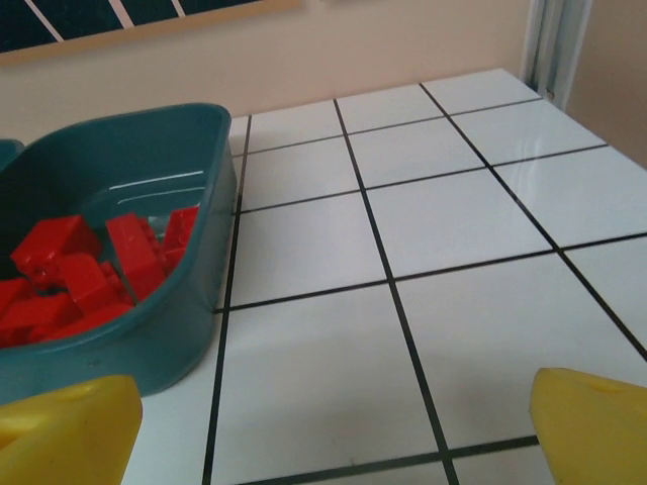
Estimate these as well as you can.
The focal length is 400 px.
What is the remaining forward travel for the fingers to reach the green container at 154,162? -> 27.9 cm from the fingertips.
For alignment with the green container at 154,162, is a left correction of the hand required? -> yes
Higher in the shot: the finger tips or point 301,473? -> The finger tips are higher in the shot.
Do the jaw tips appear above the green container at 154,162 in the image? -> No.
